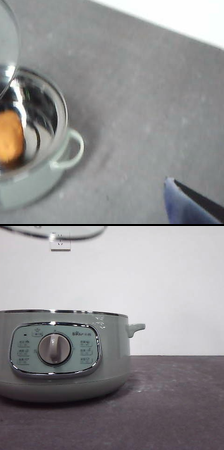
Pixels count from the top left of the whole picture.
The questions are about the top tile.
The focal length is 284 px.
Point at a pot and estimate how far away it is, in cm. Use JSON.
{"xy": [33, 180], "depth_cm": 43.7}
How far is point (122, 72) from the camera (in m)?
0.707
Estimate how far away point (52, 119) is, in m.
0.509
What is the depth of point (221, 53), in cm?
75.2
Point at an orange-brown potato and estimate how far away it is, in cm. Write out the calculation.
Position in the image: (4, 136)
Edge pixels: (5, 110), (5, 166)
Span in pixels = 166 - 110 = 56 px
Actual span: about 9.9 cm
Distance from the camera = focal length * actual span / span in pixels = 284 * 9.9 / 56 = 50.2 cm
